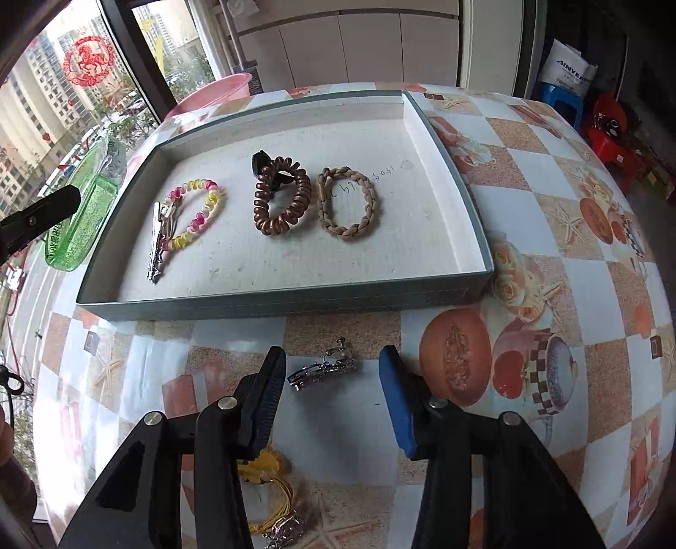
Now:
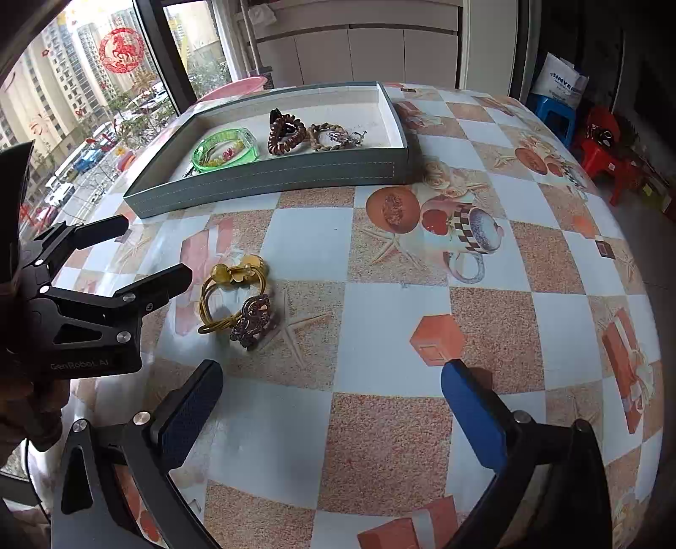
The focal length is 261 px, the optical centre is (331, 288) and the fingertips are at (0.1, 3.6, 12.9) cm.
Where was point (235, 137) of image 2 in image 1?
[208, 188]
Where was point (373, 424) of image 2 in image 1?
out of view
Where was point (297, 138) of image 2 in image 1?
[299, 207]
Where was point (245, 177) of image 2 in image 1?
[236, 306]
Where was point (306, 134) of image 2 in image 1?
[312, 193]
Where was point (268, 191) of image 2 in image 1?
[269, 314]
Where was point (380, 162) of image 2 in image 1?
[447, 290]
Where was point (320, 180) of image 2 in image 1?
[349, 308]
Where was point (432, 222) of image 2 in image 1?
[505, 377]
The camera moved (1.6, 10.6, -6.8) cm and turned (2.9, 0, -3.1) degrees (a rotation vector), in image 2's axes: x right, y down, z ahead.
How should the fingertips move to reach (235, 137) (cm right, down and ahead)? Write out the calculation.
In image 1: (208, 188)
Lens distortion: too large to triangulate
Depth by eye ≈ 24.9 cm
Right of the camera ≈ -11.0 cm
Down from the camera ≈ -17.4 cm
Offset = (right, down, depth) - fingertips = (-11.0, -17.4, 24.9) - (0.1, 3.6, 12.9) = (-11.1, -21.0, 12.0) cm
Between the fingers? no
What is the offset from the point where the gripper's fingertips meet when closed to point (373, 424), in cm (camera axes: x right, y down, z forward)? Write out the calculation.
In image 1: out of view, so can't triangulate
Depth by eye ≈ 11.6 cm
Right of the camera ≈ 2.1 cm
Down from the camera ≈ 6.8 cm
Offset = (right, down, depth) - fingertips = (2.1, 6.8, 11.6) - (0.1, 3.6, 12.9) = (2.0, 3.2, -1.3) cm
Between the fingers? no
